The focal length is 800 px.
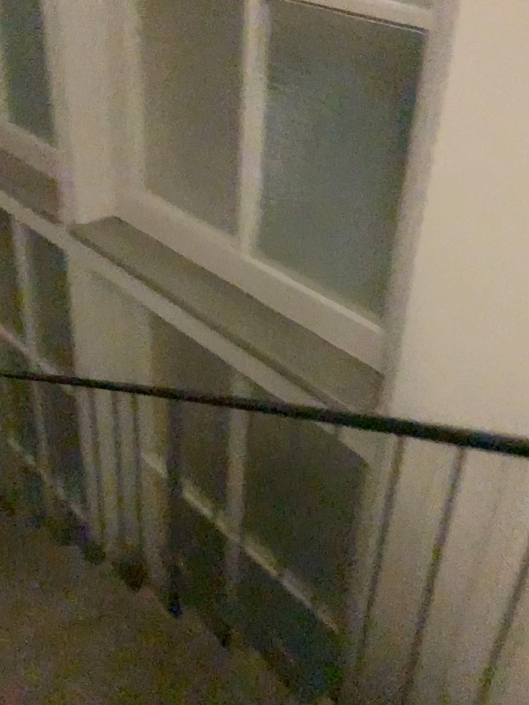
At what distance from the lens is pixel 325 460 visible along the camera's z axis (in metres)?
2.28

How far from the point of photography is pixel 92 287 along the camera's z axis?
11.3ft

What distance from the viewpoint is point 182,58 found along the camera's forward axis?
2483 mm

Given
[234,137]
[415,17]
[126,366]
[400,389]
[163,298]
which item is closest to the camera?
[415,17]

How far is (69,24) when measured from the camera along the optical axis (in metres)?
2.64

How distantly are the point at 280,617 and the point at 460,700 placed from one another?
1.71 feet

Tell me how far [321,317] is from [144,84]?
3.42 ft

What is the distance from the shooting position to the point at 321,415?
6.97ft

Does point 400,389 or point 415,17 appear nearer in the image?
point 415,17

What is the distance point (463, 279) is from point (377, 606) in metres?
1.09

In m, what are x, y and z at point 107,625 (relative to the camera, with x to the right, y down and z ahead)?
(-0.54, 0.94, 2.82)

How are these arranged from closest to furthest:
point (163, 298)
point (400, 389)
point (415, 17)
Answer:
point (415, 17), point (400, 389), point (163, 298)

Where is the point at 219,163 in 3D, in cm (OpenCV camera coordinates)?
(-15, -62, 260)

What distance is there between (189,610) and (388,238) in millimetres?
1444

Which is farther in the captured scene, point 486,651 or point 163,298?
point 163,298

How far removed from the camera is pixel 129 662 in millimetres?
2545

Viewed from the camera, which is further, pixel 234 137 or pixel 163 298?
pixel 163 298

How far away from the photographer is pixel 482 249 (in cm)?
161

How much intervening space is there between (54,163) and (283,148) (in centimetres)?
112

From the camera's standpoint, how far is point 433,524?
6.63 ft

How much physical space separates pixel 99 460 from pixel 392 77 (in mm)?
2479

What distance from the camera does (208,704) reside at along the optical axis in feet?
7.27

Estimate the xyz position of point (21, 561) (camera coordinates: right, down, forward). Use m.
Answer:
(-1.08, 0.92, 3.59)
